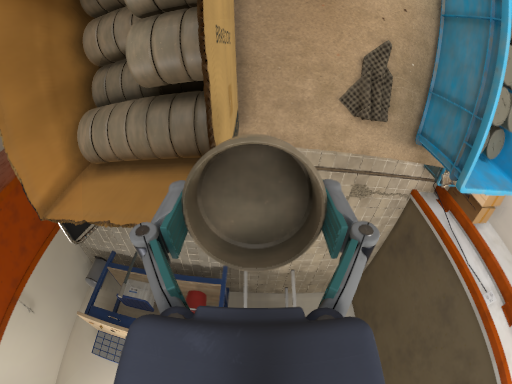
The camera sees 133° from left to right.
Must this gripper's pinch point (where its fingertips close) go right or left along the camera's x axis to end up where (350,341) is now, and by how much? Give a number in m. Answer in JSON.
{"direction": "right", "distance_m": 0.025}

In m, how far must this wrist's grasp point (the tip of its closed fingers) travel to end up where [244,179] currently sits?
0.01

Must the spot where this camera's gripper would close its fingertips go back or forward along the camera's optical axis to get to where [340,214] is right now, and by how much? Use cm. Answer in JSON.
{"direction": "back", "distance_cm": 3.1}

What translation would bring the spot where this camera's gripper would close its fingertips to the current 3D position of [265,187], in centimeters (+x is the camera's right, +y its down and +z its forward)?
(0.7, -0.9, 0.4)

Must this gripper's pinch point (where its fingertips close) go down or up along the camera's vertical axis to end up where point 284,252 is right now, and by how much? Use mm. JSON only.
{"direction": "down", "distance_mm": 33}

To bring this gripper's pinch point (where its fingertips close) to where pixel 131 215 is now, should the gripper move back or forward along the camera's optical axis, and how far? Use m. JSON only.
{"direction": "forward", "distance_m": 0.142}

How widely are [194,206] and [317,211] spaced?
75 mm

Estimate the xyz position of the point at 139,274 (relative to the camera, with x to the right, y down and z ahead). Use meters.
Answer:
(-1.219, 0.864, 1.986)

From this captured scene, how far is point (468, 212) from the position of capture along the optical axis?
1278mm

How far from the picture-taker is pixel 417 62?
395mm

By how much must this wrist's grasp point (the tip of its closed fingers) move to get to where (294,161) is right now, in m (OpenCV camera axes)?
(0.025, -0.025, -0.001)

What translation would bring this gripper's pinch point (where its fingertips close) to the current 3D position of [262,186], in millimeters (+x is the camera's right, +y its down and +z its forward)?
(5, -9, 4)

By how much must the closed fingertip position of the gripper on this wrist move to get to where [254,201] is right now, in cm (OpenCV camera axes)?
(0.0, 0.0, 0.8)

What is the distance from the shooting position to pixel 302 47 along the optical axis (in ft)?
1.35

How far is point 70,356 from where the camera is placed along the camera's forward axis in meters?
1.44

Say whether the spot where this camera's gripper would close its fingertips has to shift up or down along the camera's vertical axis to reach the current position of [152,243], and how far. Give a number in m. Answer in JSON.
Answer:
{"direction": "down", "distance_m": 0.018}

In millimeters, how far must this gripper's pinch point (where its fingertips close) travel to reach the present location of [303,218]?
37

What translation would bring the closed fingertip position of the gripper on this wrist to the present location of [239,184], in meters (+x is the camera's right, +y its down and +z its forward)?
(-0.010, -0.010, 0.004)

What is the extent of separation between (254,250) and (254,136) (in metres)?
0.08

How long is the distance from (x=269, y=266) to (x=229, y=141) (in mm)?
78
